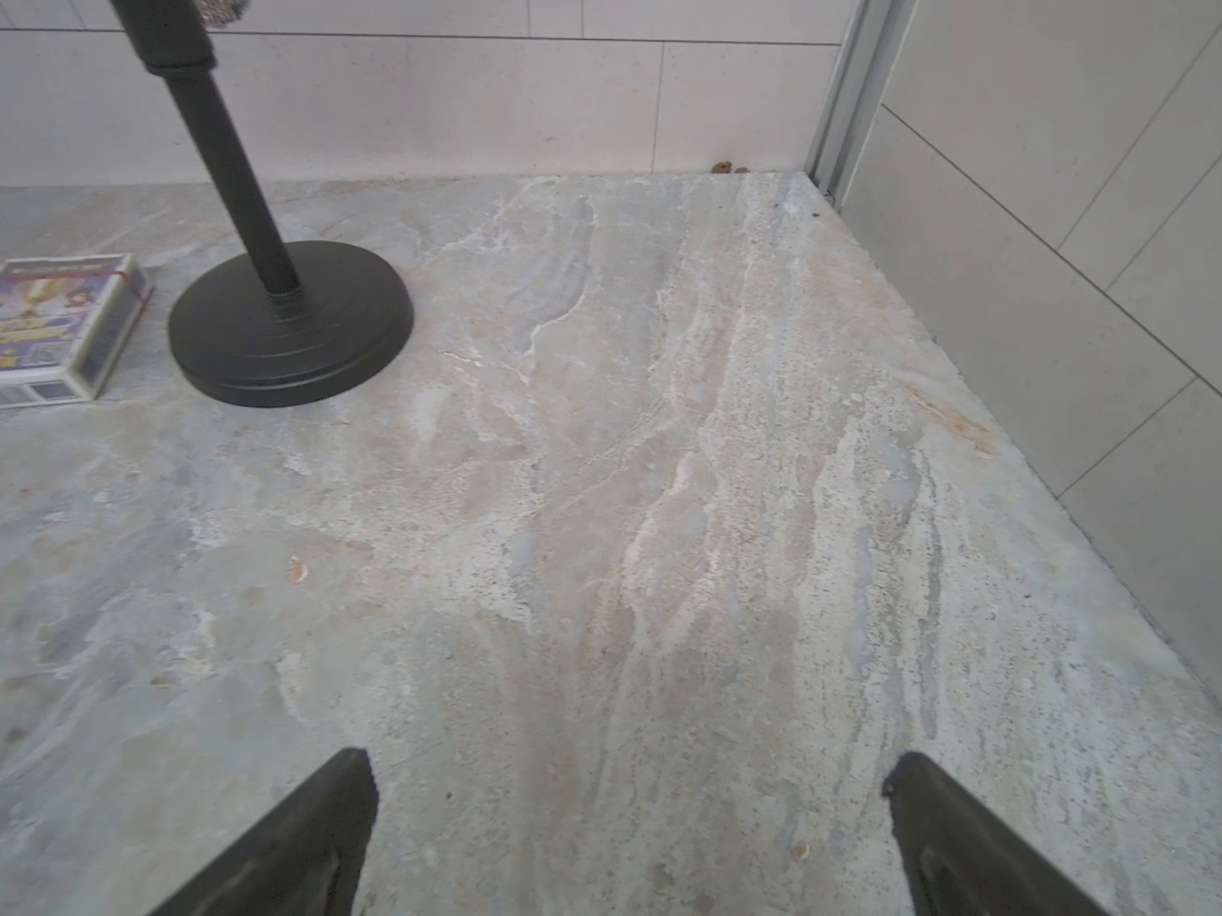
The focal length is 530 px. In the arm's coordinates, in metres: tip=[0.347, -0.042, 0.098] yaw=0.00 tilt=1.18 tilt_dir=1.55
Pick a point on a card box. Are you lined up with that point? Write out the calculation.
Card box: pixel (30, 324)
Spot straight below the gripper: (614, 854)
Error right in the image ≈ -0.284 m
Error up in the image ≈ 0.190 m
Image right, in the arm's axes = (cos(yaw), sin(yaw)) = (cos(0.00), sin(0.00)) = (1.000, 0.000)
Image up, in the arm's axes = (-sin(yaw), cos(yaw)) = (0.000, 1.000)
Move = error right × image right + error up × image up = -0.284 × (1.000, 0.000) + 0.190 × (0.000, 1.000) = (-0.284, 0.190) m
New position = tip + move = (0.347, -0.042) + (-0.284, 0.190) = (0.063, 0.148) m
Length of the move = √((-0.284)² + 0.190²) = 0.342 m
Lined up (within 0.02 m)? 0.342 ≥ 0.02, so no
